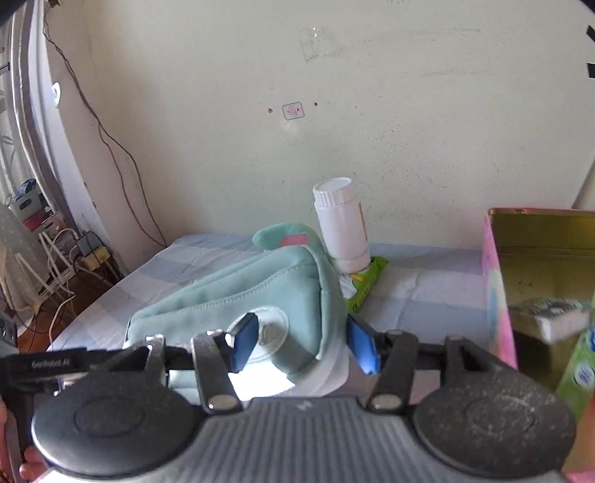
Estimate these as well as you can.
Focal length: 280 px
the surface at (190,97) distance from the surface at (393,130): 356 millimetres
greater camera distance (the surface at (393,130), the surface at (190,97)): the surface at (190,97)
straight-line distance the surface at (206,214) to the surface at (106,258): 345 millimetres
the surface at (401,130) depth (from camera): 293 millimetres
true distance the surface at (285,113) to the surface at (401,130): 162 millimetres
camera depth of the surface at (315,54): 281 millimetres
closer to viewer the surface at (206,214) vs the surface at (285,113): the surface at (285,113)
